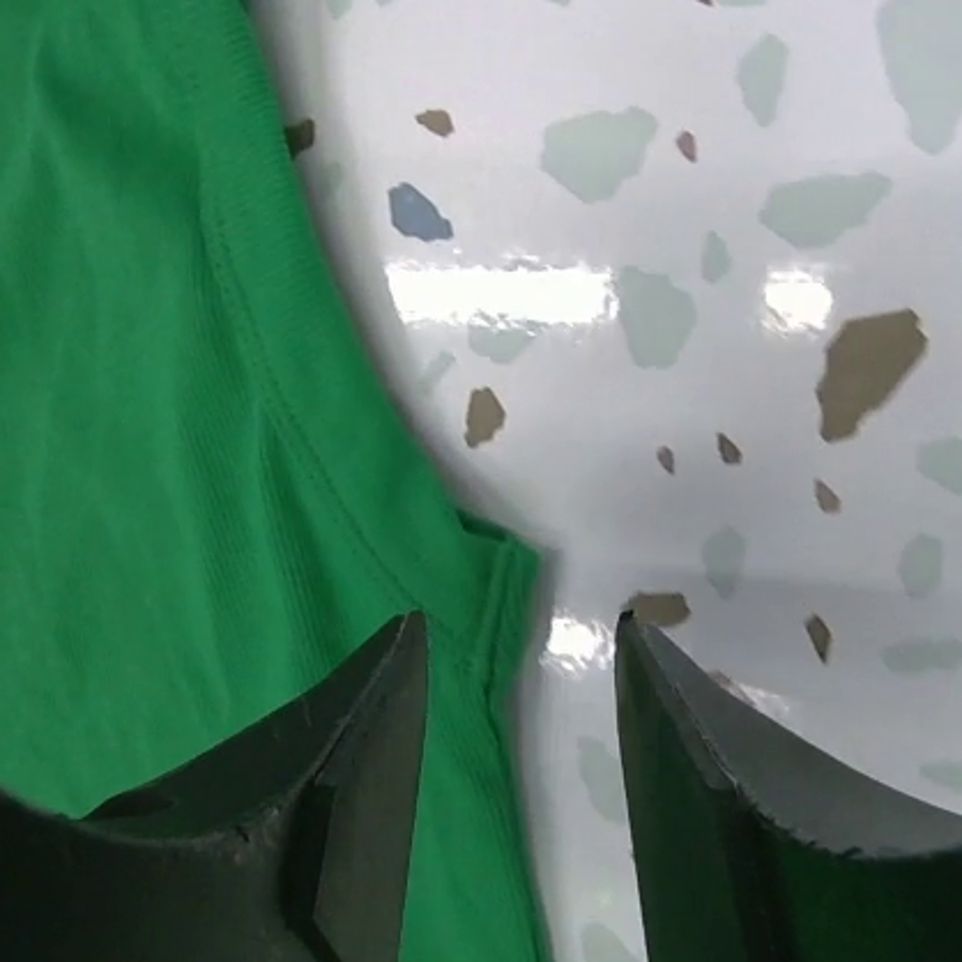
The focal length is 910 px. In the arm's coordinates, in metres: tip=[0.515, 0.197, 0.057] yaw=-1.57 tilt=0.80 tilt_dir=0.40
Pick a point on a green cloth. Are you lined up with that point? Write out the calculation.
Green cloth: at (107, 489)
Where the gripper would land if lowered straight down: (589, 588)
Error right in the image ≈ -0.123 m
Error up in the image ≈ 0.015 m
Image right, in the arm's axes = (cos(yaw), sin(yaw)) = (cos(-1.57), sin(-1.57)) = (0.001, -1.000)
Image up, in the arm's axes = (-sin(yaw), cos(yaw)) = (1.000, 0.001)
Move = error right × image right + error up × image up = -0.123 × (0.001, -1.000) + 0.015 × (1.000, 0.001) = (0.015, 0.123) m
Goal = tip + move = (0.515, 0.197) + (0.015, 0.123) = (0.530, 0.320) m
Length of the move = √(0.015² + 0.123²) = 0.124 m
Lined up (within 0.02 m)? 0.124 ≥ 0.02, so no
